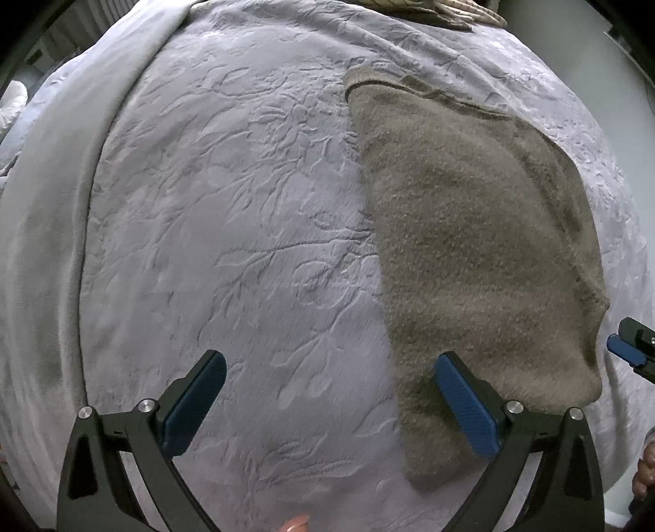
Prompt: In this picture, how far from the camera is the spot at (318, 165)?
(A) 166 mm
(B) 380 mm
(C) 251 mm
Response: A

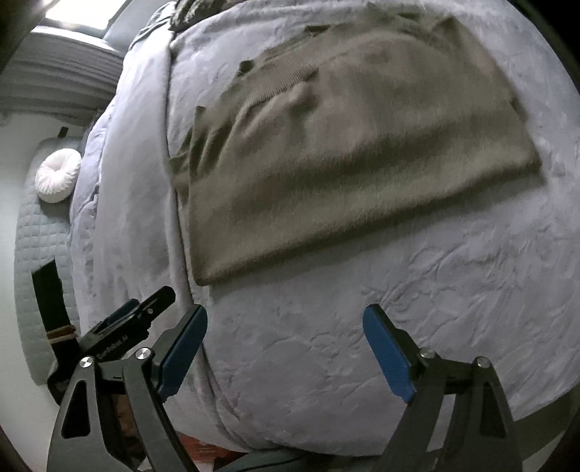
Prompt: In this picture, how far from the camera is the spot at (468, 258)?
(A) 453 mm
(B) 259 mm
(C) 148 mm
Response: C

